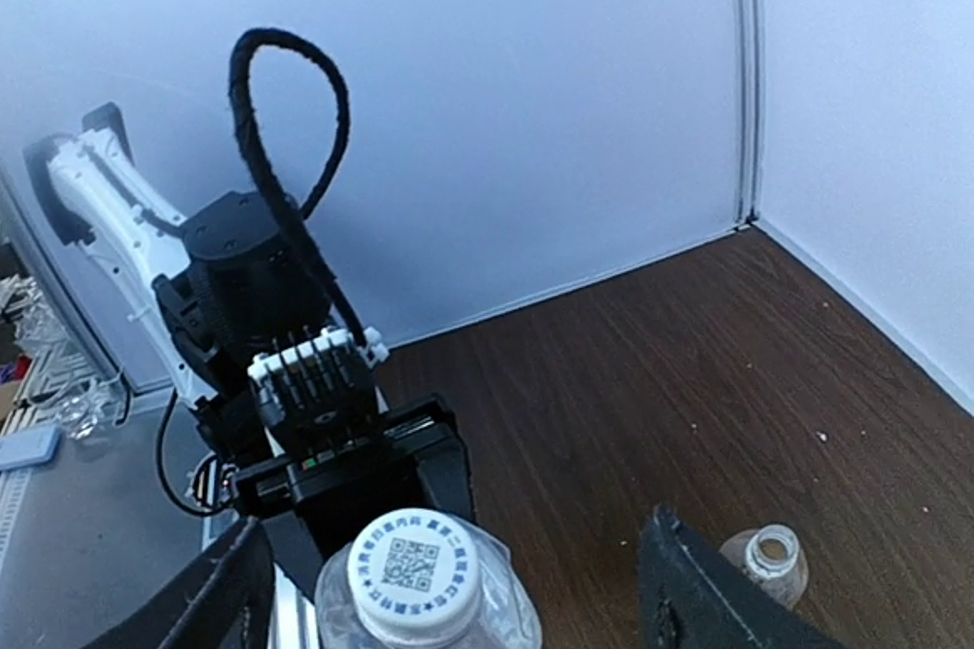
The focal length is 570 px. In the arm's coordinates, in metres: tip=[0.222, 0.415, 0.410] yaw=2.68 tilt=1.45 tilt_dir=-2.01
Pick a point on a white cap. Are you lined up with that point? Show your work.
White cap: at (414, 559)
Where the gripper would land if it went straight down: (477, 601)
Gap right in the image ≈ -0.013 m
Gap up in the image ≈ 0.010 m
Image right, in the arm's axes = (cos(yaw), sin(yaw)) = (cos(2.68), sin(2.68)) = (-0.895, 0.445)
Image up, in the arm's axes = (-sin(yaw), cos(yaw)) = (-0.445, -0.895)
Move = gap right × image right + gap up × image up = -0.013 × (-0.895, 0.445) + 0.010 × (-0.445, -0.895) = (0.007, -0.015) m
Target = tip + move = (0.222, 0.415) + (0.007, -0.015) = (0.229, 0.400) m
Length of the move = √(0.007² + (-0.015)²) = 0.017 m
Lined up (within 0.02 m)? 0.017 < 0.02, so yes
